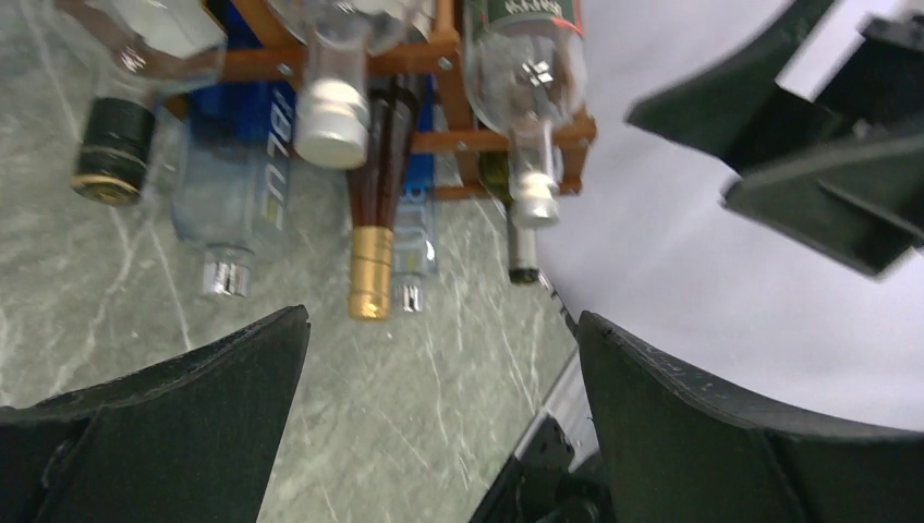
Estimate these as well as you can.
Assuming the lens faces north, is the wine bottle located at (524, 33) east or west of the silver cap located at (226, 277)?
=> east
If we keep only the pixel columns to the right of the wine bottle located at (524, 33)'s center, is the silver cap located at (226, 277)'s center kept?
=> no
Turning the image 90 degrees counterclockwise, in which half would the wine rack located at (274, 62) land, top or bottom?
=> bottom
